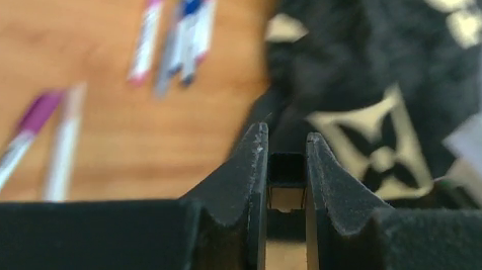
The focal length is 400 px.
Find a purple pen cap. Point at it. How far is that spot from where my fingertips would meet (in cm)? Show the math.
Where the fingertips would meet: at (288, 139), depth ≈ 14.9 cm
Purple pen cap: at (43, 107), depth ≈ 27.4 cm
Ahead = object depth - fingertip depth = 27.4 - 14.9 = 12.5 cm
Right of the fingertips ≈ -17.3 cm
Down from the fingertips ≈ -0.7 cm
Distance = √(ahead² + right² + down²) = √(12.5² + (-17.3)² + (-0.7)²) = 21.4 cm
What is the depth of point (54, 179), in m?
0.26
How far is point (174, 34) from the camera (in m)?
0.41
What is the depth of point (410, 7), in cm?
49.6
